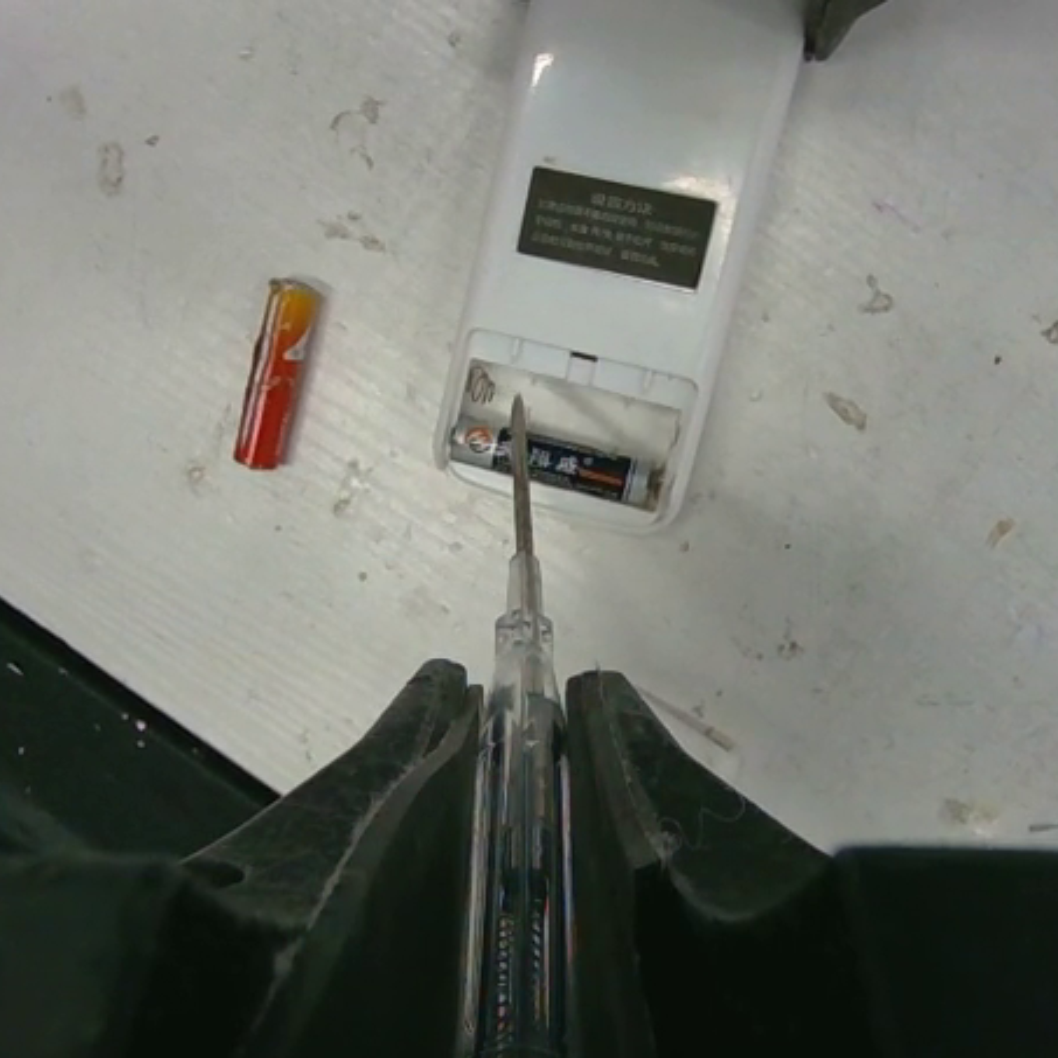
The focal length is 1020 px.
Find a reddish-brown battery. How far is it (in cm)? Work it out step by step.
Position in the image: (279, 374)
Edges: (255, 467), (301, 279)
Apparent size = √((301 - 255)² + (467 - 279)²) = 194 px
Real size ≈ 4.3 cm
Distance from the camera = focal length × real size / apparent size = 1020 × 4.3 / 194 = 22.6 cm
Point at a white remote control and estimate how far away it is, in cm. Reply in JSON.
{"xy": [638, 166], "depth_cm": 19.8}
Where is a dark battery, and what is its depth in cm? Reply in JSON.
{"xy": [587, 475], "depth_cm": 21.6}
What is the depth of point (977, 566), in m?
0.222
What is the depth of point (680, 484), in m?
0.216
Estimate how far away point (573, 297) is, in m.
0.205
